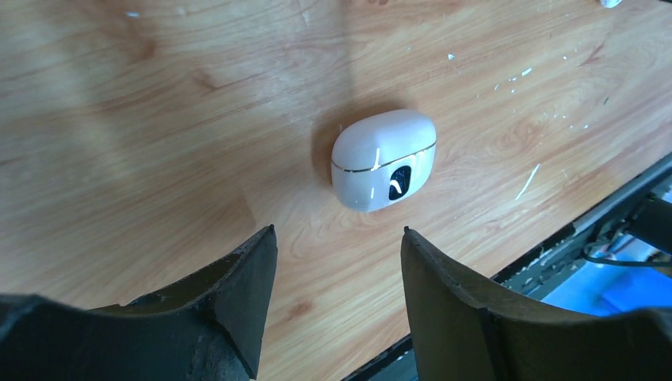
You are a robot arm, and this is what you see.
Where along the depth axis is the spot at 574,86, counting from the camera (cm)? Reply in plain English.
Close to 24.6 centimeters.
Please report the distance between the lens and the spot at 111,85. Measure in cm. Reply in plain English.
10.2 centimeters or so.
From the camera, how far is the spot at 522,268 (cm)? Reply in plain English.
I'd estimate 39.1 centimeters.
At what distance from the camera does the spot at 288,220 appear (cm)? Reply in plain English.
Roughly 16.6 centimeters.
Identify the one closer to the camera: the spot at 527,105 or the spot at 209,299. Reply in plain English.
the spot at 209,299
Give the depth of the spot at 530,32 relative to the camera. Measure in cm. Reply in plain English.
About 19.1 centimeters.
